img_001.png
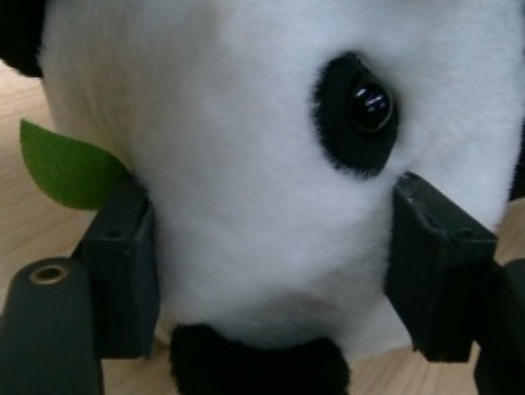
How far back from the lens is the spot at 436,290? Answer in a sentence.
The camera is separated from the spot at 436,290 by 7.5 cm.
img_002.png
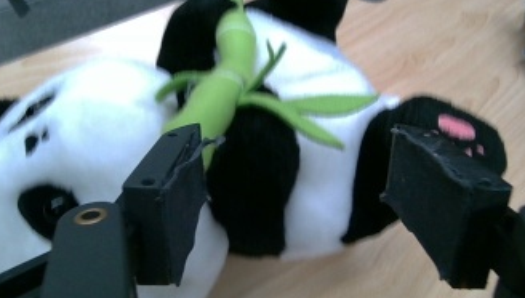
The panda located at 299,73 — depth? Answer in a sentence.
In this image, the depth of the panda located at 299,73 is roughly 16.2 cm.
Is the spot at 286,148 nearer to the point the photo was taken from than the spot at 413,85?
Yes
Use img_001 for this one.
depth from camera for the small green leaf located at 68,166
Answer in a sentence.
Looking through the camera, the small green leaf located at 68,166 is about 10.6 cm away.
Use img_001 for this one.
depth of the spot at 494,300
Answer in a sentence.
The distance from the camera to the spot at 494,300 comes out to 7.3 cm.
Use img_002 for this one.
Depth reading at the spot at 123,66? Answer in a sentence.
From where the picture was taken, the spot at 123,66 is about 15.7 cm away.
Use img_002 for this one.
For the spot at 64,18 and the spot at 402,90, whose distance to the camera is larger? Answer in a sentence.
When the spot at 64,18 and the spot at 402,90 are compared by camera distance, the farther is the spot at 64,18.
